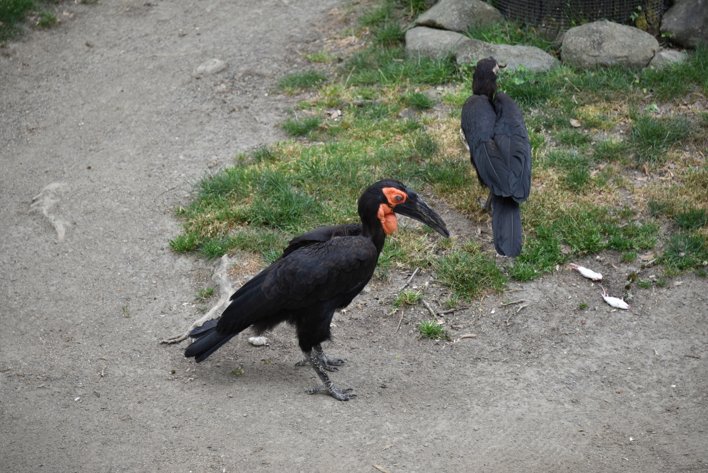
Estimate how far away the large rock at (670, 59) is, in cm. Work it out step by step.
Edges: (648, 65), (686, 54)
True span ≈ 13.9 cm
Span in the image = √((686 - 648)² + (65 - 54)²) = 40 px
Focal length ≈ 3720 px
Distance = focal length · true span / span in the image = 3720 · 13.9 / 40 = 1292.7 cm
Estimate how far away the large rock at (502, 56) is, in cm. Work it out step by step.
Edges: (455, 50), (559, 63)
True span ≈ 37.5 cm
Span in the image = √((559 - 455)² + (63 - 50)²) = 105 px
Distance = focal length · true span / span in the image = 3720 · 37.5 / 105 = 1328.6 cm
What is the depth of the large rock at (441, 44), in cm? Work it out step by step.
Edges: (405, 35), (468, 38)
True span ≈ 22.5 cm
Span in the image = √((468 - 405)² + (38 - 35)²) = 63 px
Distance = focal length · true span / span in the image = 3720 · 22.5 / 63 = 1328.6 cm
